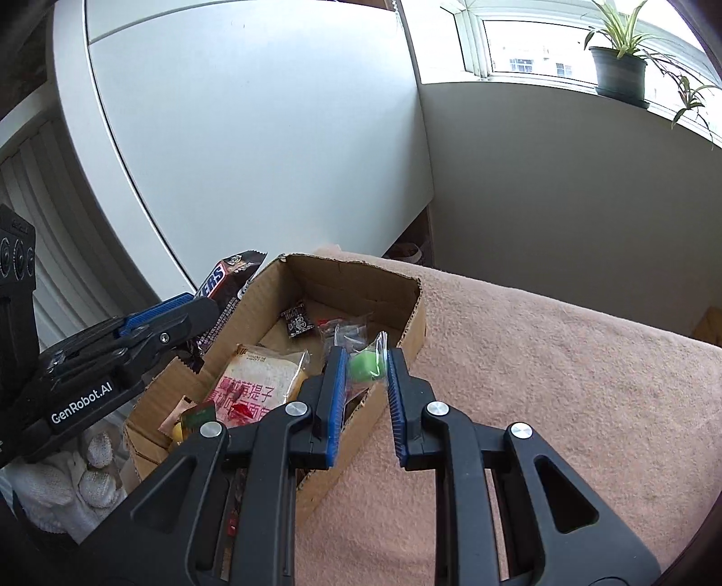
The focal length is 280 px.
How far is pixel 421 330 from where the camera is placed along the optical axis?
22.2cm

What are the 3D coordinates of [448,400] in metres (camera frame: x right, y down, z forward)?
(0.066, 0.089, 0.194)

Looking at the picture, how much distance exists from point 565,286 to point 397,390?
0.77m

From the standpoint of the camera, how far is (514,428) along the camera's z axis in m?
0.06

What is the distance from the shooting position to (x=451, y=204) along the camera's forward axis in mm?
709

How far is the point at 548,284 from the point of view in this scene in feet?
2.17

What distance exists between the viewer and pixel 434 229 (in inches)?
31.40

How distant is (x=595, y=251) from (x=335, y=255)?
63.8 centimetres

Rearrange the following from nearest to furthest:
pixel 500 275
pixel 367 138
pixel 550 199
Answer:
pixel 367 138 → pixel 550 199 → pixel 500 275

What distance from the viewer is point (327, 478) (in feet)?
0.47

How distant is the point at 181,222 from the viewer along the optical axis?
0.783 feet

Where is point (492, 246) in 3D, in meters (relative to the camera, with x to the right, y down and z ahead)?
(0.361, -0.106, 0.711)

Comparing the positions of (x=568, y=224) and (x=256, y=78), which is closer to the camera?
(x=256, y=78)

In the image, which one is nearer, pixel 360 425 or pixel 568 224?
pixel 360 425

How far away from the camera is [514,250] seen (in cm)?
67.3

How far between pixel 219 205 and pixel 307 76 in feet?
0.73

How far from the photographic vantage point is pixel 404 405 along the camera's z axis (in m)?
0.08

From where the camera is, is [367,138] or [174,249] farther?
[367,138]

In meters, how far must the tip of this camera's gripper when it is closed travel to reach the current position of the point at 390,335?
0.12

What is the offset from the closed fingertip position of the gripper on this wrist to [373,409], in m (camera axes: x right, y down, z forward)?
(0.006, 0.045, 0.038)

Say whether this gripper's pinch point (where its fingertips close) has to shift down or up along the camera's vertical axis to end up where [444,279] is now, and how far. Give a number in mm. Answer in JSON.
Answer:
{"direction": "up", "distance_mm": 43}

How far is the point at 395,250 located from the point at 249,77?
23.38 inches

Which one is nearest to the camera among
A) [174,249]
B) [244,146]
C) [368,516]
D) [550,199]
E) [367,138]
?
[368,516]

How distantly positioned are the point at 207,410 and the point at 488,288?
0.895 feet

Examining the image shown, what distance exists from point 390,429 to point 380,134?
48.9cm

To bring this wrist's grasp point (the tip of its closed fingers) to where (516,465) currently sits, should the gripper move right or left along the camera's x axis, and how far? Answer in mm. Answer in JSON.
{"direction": "right", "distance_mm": 39}

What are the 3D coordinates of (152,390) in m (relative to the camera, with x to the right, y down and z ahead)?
(-0.187, 0.094, 0.183)
